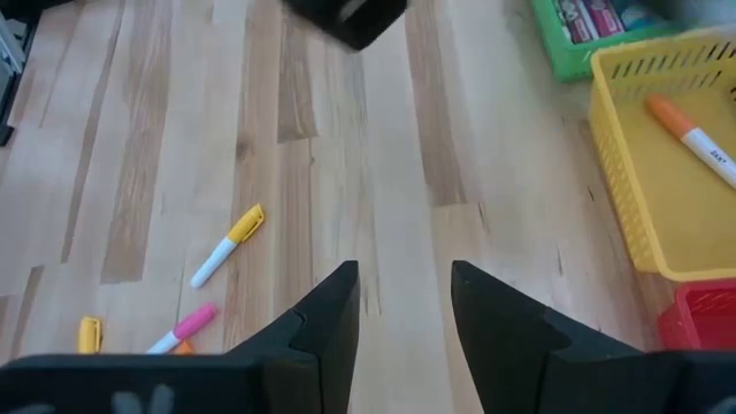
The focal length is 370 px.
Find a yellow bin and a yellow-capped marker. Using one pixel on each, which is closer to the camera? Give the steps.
Yellow bin: at (673, 199), depth ≈ 25.5 cm
Yellow-capped marker: at (248, 223), depth ≈ 31.9 cm
Depths: 25.5 < 31.9
Closer: yellow bin
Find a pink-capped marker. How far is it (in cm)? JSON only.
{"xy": [198, 320], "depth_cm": 29.8}
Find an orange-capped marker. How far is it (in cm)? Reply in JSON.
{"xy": [673, 120], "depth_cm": 26.3}
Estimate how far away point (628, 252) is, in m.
0.253
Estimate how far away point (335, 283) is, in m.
0.088
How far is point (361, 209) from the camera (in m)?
0.309
